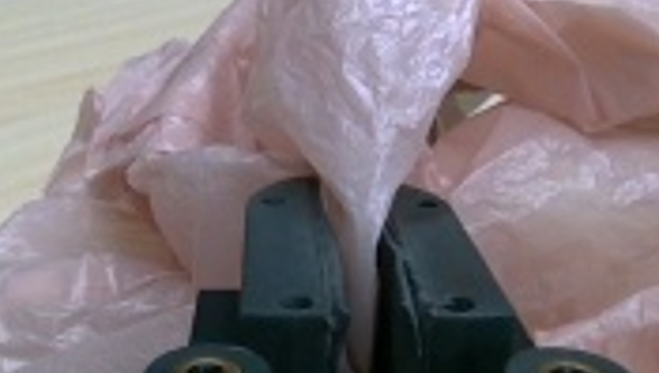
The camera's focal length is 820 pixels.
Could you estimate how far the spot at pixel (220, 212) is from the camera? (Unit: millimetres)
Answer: approximately 131 mm
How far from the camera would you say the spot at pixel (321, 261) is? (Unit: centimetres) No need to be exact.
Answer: approximately 9 cm
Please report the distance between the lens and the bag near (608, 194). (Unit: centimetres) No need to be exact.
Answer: approximately 14 cm
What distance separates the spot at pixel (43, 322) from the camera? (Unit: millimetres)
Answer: approximately 132 mm
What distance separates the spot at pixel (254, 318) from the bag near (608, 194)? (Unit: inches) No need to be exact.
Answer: approximately 3 in
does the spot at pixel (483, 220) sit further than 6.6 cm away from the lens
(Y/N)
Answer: Y
